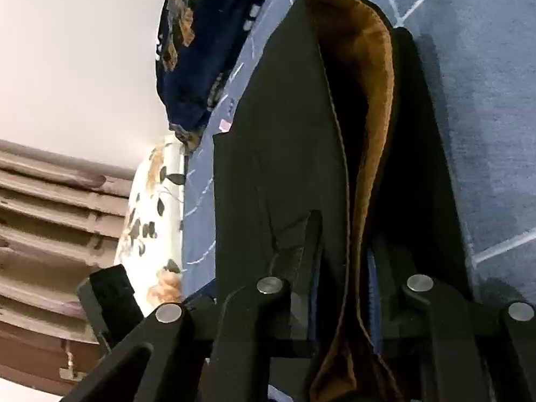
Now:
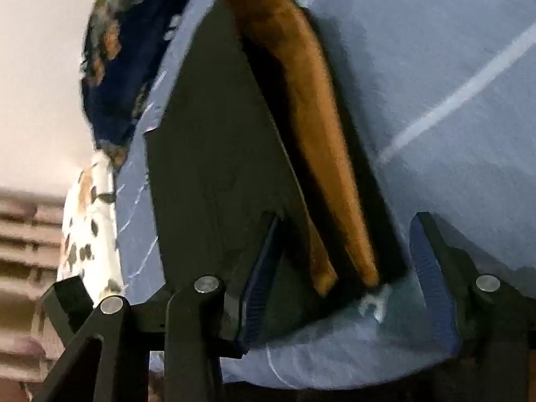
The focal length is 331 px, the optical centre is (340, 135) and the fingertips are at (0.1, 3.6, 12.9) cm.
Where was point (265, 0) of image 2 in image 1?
[352, 15]
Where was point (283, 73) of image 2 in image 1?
[367, 100]
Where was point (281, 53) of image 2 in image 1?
[367, 81]
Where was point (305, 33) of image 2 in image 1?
[395, 63]
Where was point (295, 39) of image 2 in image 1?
[383, 70]
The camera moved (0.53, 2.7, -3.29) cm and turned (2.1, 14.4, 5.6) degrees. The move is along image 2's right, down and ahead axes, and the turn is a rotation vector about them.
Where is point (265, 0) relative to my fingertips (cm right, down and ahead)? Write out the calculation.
Match in image 1: (352, 15)
Lens distortion: too large to triangulate
Estimated depth: about 18.1 cm
Right of the camera: about -4.5 cm
Down from the camera: about -8.0 cm
Offset = (right, down, depth) - fingertips = (-4.5, -8.0, 18.1) - (0.1, 3.6, 12.9) = (-4.6, -11.6, 5.2) cm
Would the fingertips close on that exact spot? no
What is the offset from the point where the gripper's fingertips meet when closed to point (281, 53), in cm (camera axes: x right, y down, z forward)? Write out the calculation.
Match in image 1: (367, 81)
Lens distortion: small
With the camera's turn undone = (367, 81) rotated by (-2.1, -14.4, -5.6) degrees = (279, 95)
Parallax in y = 95 - 53 = 42 px
Pixels from centre = 95 - 135 = -40 px
Depth = (focal length * move down - pixels from centre * move ahead) / parallax = (331 * 2.7 - (-40) * (-3.29)) / 42 = (893.7 - 131.6) / 42 = 762.1 / 42 = 18.1 cm
Right of the camera: about -3.3 cm
Down from the camera: about -4.7 cm
Offset = (right, down, depth) - fingertips = (-3.3, -4.7, 18.1) - (0.1, 3.6, 12.9) = (-3.4, -8.3, 5.2) cm
Would the fingertips close on that exact spot? no
